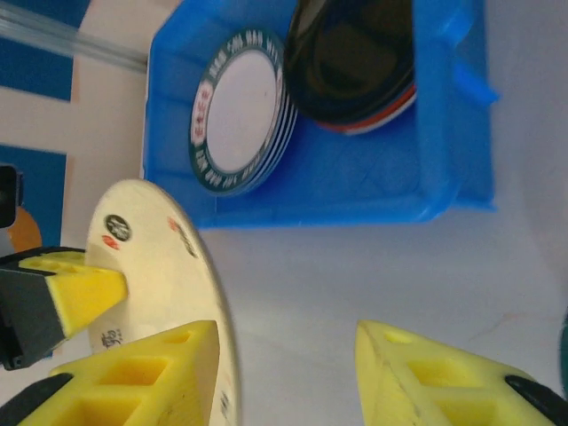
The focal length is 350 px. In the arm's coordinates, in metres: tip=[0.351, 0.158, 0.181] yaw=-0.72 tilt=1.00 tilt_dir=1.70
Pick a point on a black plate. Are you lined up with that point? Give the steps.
Black plate: pixel (350, 52)
Spot straight below the gripper: (505, 296)
Error right in the image ≈ -0.081 m
Error up in the image ≈ 0.174 m
Image right, in the arm's axes = (cos(yaw), sin(yaw)) = (cos(-0.72), sin(-0.72)) = (0.752, -0.659)
Image up, in the arm's axes = (-sin(yaw), cos(yaw)) = (0.659, 0.752)
Move = error right × image right + error up × image up = -0.081 × (0.752, -0.659) + 0.174 × (0.659, 0.752) = (0.054, 0.184) m
Goal = tip + move = (0.351, 0.158) + (0.054, 0.184) = (0.405, 0.342) m
Length of the move = √(0.054² + 0.184²) = 0.192 m
Lined up (within 0.02 m)? 0.192 ≥ 0.02, so no
